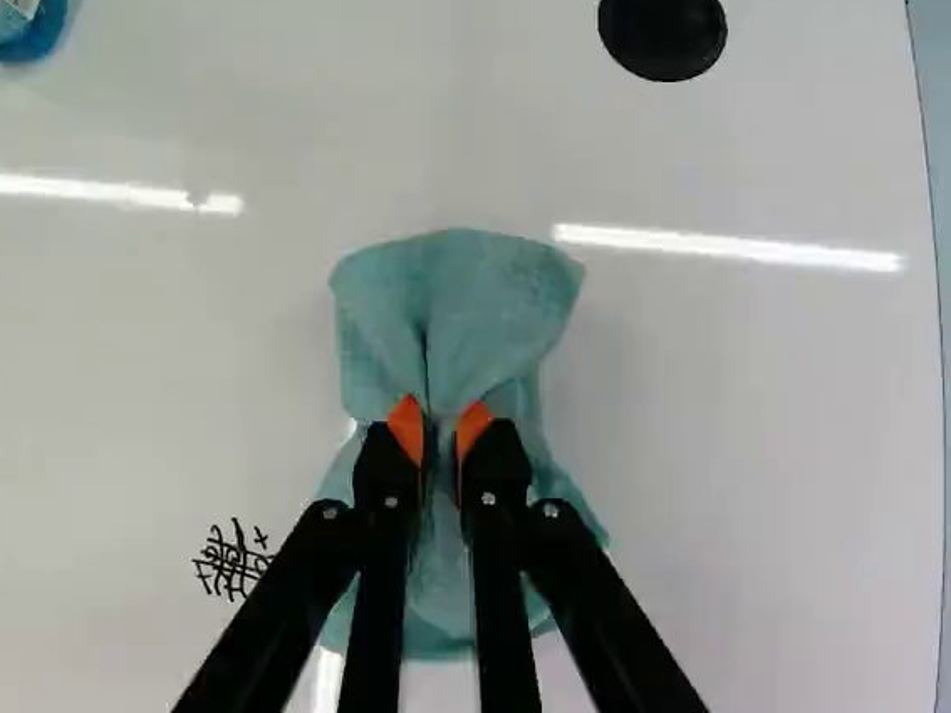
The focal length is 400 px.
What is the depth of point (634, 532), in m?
0.238
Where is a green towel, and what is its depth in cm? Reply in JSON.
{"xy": [448, 316], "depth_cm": 17.5}
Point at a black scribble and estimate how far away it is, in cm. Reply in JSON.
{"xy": [228, 567], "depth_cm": 24.0}
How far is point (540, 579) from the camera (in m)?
0.115
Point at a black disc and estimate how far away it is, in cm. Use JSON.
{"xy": [661, 22], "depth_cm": 27.3}
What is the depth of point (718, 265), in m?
0.255
